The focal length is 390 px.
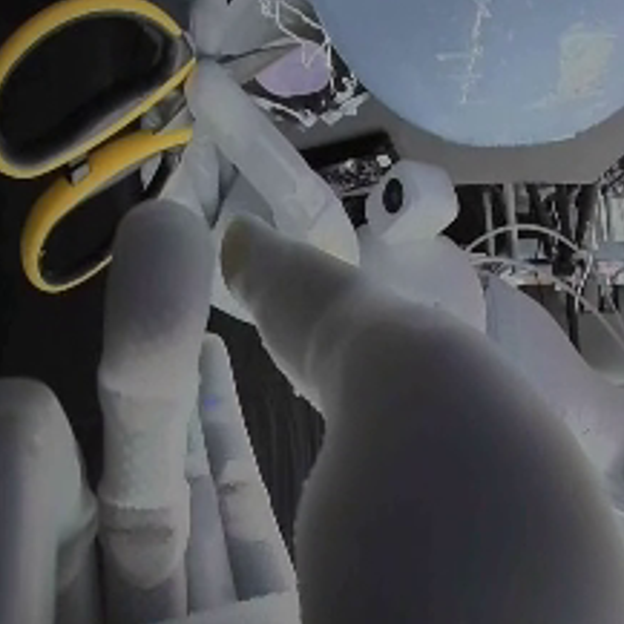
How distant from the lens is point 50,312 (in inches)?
20.58

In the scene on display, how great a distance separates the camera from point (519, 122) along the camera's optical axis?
0.462 ft

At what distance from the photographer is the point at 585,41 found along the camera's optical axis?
0.328 feet

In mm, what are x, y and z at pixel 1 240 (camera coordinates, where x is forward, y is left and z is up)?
(441, 425, 100)

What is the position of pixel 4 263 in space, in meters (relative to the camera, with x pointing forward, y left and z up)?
(0.443, 0.421, 0.074)

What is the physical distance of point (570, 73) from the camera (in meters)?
0.112

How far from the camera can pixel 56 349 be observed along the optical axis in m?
0.526

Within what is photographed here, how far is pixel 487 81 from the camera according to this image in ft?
0.426

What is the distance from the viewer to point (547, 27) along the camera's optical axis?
10.1 cm

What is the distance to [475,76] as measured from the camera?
130 millimetres

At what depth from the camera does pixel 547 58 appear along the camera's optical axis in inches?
4.36

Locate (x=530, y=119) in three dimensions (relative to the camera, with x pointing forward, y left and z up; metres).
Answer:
(0.137, -0.085, 0.065)
